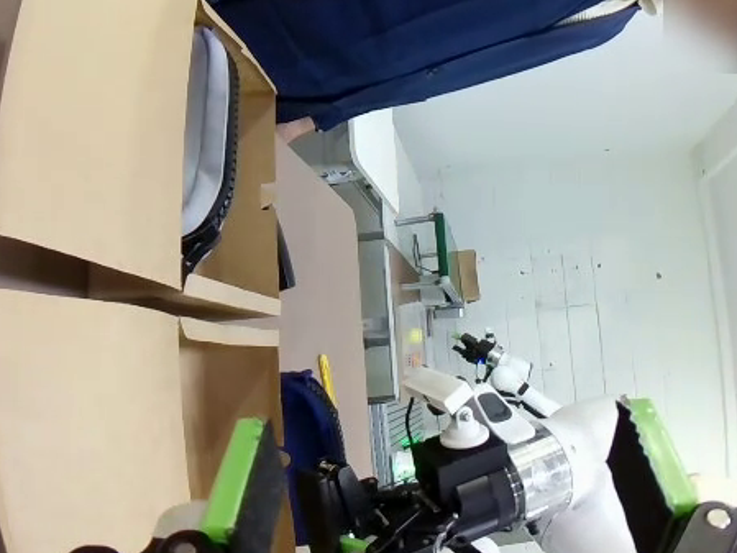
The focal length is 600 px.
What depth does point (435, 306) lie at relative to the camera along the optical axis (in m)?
2.748

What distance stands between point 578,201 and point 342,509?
3537 millimetres

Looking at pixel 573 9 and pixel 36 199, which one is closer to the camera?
pixel 36 199

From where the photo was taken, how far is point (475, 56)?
0.797m

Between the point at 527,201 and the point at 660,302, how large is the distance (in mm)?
1072

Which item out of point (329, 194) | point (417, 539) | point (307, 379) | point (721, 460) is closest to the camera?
point (417, 539)

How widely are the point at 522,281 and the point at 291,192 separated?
2.939 m

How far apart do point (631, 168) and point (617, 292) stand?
84.6 cm

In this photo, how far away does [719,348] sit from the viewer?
3.206m

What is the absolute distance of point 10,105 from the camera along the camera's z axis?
0.745 feet

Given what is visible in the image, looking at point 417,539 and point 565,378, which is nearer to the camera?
point 417,539

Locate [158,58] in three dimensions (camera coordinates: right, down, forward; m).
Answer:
(-0.145, -0.147, 0.370)

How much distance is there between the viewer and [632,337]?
11.025 ft

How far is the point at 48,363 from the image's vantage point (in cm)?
23.4

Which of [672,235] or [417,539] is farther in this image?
[672,235]

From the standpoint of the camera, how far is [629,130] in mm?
3330

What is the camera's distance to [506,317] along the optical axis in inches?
141.25

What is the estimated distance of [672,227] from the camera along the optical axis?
343.9 centimetres

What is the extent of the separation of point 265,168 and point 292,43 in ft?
0.892

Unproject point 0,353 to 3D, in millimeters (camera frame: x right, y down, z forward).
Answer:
(-146, 30, 203)

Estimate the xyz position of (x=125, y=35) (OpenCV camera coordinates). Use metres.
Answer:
(-0.152, -0.147, 0.327)

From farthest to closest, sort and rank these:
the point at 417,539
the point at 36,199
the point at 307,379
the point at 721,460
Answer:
the point at 721,460 → the point at 307,379 → the point at 417,539 → the point at 36,199

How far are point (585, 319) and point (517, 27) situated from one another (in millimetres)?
3005
